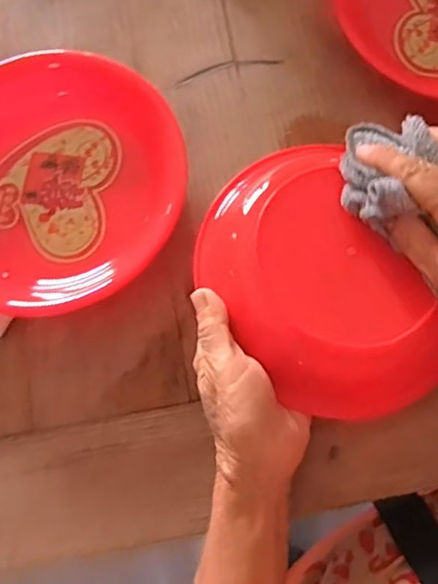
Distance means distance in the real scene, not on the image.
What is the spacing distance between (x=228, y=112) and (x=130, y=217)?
0.11 meters

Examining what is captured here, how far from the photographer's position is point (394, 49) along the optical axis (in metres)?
0.44

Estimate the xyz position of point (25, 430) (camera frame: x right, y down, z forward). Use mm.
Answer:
(-129, 91, 426)

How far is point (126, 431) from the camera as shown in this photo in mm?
418

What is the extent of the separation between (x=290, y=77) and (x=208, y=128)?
0.257 ft

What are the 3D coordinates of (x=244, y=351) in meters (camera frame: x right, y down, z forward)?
(0.016, 0.035, 0.368)

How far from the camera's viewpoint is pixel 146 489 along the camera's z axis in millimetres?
405

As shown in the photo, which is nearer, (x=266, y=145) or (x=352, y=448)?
(x=352, y=448)

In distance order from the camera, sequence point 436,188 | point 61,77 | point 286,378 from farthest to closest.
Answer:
point 61,77 > point 286,378 > point 436,188

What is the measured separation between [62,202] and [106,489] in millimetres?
201

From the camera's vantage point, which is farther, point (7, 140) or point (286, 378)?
point (7, 140)

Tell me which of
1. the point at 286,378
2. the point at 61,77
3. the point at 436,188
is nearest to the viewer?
the point at 436,188

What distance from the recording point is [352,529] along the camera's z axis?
0.43 meters

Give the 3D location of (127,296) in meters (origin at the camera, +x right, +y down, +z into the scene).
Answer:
(-0.065, 0.002, 0.439)

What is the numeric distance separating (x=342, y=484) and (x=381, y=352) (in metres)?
0.10

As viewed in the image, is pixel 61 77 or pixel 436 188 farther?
pixel 61 77

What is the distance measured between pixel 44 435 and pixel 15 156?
0.20 meters

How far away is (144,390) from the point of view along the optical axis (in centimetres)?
41.9

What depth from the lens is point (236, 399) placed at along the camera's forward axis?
345 mm

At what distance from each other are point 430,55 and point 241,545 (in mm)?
370

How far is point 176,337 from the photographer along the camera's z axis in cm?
42.4

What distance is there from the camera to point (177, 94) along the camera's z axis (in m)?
0.46

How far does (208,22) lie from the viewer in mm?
470
